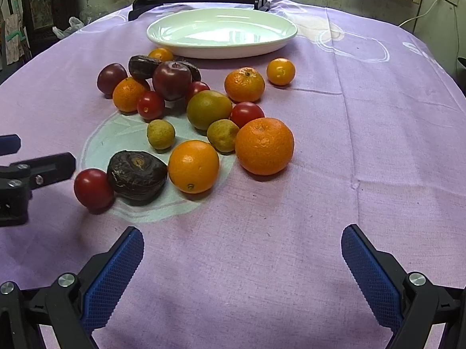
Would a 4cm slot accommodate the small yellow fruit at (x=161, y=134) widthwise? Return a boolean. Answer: true
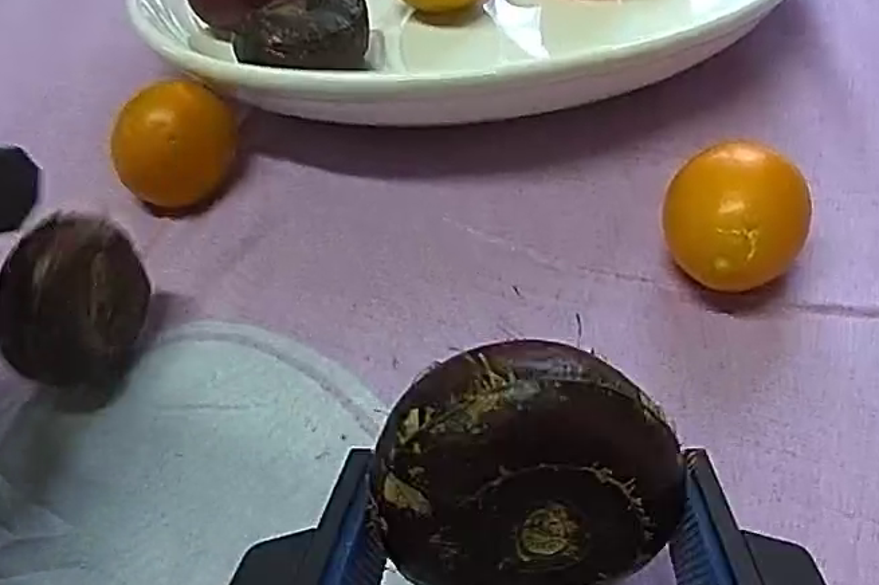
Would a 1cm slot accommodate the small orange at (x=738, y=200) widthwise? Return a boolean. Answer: false
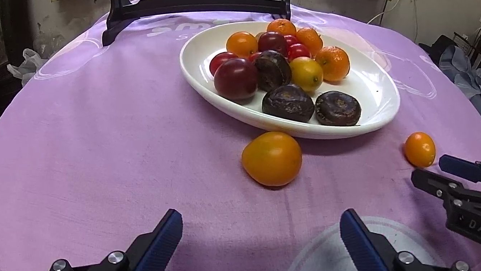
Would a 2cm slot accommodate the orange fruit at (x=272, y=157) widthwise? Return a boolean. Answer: false
